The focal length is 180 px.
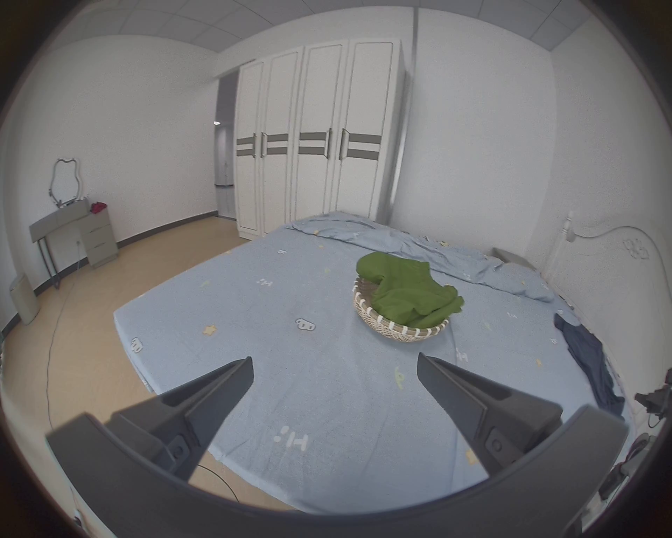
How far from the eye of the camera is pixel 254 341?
1.226 feet

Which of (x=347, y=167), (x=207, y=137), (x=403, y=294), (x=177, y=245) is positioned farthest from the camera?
(x=207, y=137)

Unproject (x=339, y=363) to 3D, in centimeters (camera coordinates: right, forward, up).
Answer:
(0.8, 35.6, -19.8)

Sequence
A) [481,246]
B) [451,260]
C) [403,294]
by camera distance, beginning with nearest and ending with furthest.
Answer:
[403,294] → [451,260] → [481,246]

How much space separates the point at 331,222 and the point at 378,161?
0.606 m

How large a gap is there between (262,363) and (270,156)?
1761mm

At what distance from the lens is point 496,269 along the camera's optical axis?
790 millimetres

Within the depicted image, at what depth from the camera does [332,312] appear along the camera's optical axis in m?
0.493

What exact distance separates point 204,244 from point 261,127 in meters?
1.490

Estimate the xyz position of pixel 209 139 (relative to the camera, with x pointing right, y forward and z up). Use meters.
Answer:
(-2.049, 2.165, 2.111)

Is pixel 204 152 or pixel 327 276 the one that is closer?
pixel 327 276

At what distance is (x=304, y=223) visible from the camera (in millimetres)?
1130

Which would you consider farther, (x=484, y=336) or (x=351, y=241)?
(x=351, y=241)

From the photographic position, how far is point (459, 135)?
1.228 meters

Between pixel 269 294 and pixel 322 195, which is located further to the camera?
pixel 322 195

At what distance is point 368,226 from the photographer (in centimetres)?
113.7

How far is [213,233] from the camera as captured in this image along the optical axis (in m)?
2.233

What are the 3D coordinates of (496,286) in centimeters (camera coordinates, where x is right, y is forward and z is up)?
(79.9, 71.8, -8.6)

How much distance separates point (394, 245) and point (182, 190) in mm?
3123

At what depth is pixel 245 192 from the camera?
1765 mm

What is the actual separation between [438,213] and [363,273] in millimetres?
1579

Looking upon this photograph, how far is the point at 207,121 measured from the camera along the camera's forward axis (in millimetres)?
1973

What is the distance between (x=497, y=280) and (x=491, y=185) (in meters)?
1.205
